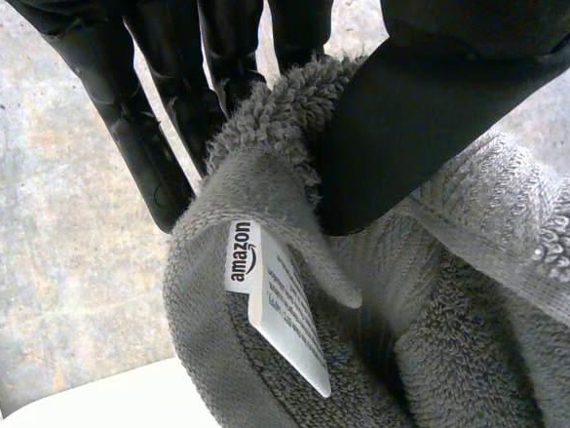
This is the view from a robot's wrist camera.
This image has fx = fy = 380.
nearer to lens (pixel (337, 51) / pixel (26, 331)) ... pixel (26, 331)
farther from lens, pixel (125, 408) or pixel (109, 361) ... pixel (109, 361)
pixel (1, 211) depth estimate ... 0.597 m
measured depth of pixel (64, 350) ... 0.628 m
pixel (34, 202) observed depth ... 0.609 m
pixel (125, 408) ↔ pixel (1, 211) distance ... 0.363 m
